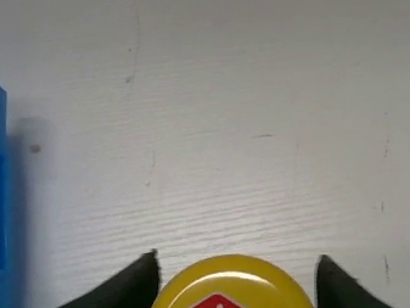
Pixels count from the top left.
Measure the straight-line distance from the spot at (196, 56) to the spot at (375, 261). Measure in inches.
6.8 inches.

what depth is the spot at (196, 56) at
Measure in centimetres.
32.6 centimetres.

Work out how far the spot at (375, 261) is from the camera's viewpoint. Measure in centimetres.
26.1 centimetres.

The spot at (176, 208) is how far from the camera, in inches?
11.3 inches.

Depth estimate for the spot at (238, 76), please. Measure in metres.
0.317 metres.

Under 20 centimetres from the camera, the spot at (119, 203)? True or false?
False.

